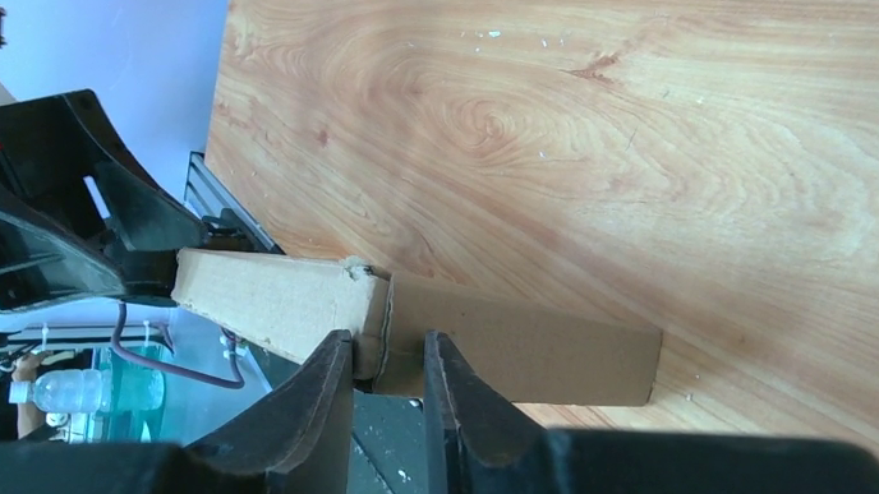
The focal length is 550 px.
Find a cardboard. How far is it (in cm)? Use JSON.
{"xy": [552, 356], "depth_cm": 18.2}
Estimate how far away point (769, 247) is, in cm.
18.0
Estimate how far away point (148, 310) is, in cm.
87.7
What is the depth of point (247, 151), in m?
0.609
